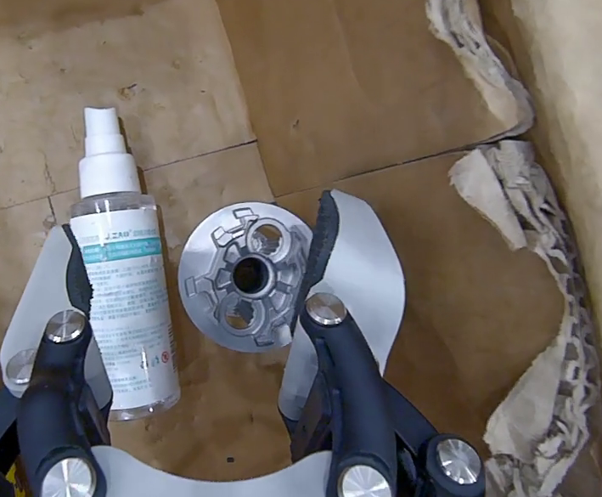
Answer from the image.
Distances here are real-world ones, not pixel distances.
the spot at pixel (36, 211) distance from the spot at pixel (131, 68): 0.085 m.
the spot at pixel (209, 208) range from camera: 0.202 m.
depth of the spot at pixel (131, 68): 0.186 m.
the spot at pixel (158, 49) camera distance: 0.189 m.
